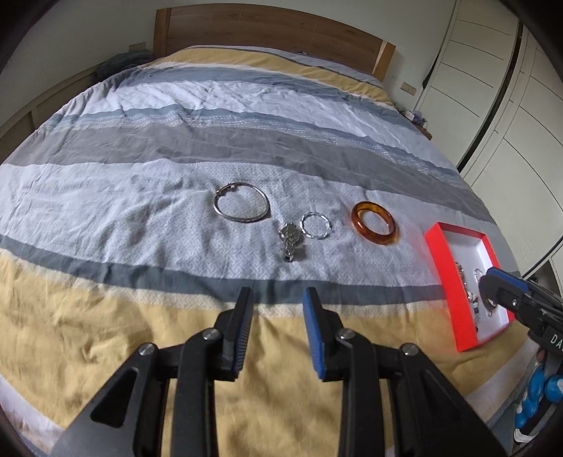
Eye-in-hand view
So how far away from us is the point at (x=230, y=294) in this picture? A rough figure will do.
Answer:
7 in
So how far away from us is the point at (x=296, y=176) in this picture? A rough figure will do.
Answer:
12 in
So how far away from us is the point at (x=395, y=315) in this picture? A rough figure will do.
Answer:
8 in
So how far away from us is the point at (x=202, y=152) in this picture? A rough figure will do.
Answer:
12 in
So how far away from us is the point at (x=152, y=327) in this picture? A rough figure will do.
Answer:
6 in
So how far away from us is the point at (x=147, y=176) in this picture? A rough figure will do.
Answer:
10 in
